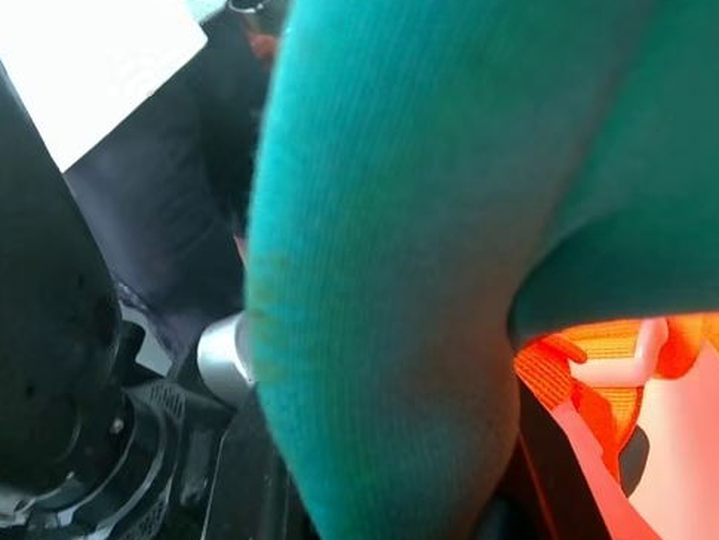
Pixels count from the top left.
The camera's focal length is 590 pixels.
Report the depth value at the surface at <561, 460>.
6.6cm.
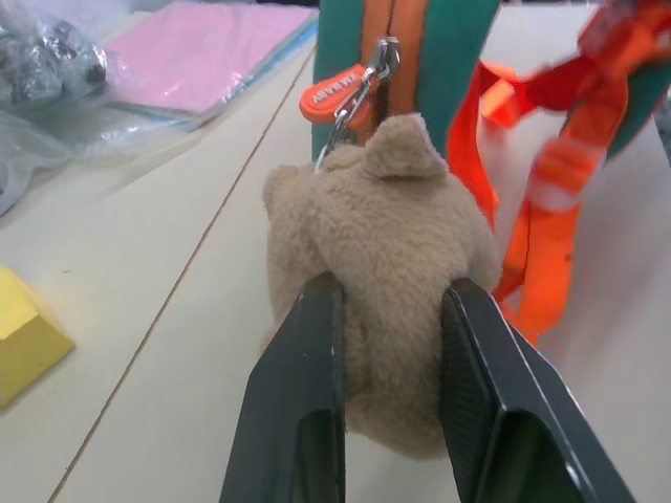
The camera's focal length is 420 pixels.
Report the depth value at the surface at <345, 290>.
8.3cm.
